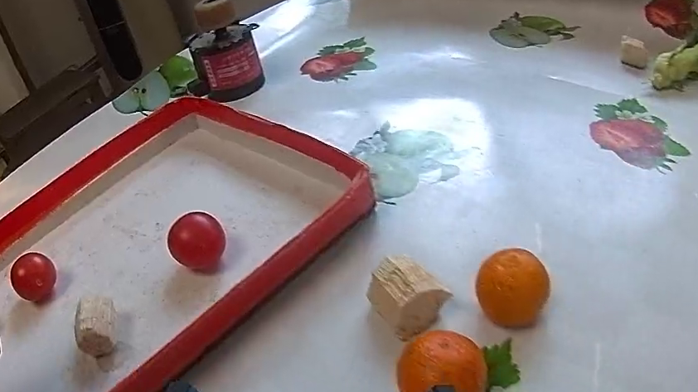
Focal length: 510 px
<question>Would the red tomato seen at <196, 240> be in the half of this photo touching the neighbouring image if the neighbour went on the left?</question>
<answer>yes</answer>
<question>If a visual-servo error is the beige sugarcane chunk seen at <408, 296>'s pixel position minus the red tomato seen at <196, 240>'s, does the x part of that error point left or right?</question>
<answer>right</answer>
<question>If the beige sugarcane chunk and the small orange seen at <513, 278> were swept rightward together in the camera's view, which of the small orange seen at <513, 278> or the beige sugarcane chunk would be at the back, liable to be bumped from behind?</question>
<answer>the beige sugarcane chunk</answer>
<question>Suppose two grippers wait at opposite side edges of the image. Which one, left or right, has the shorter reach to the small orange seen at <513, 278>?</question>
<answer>right</answer>
